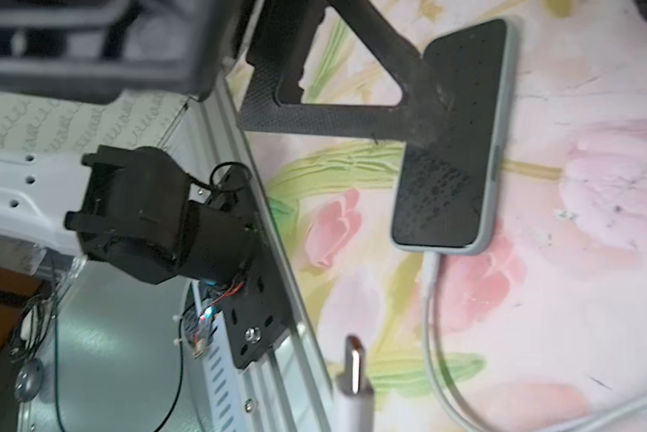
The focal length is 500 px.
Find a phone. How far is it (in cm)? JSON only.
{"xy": [448, 186], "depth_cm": 32.2}
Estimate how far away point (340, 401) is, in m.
0.076
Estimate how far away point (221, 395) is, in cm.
43.4
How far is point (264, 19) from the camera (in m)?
0.187
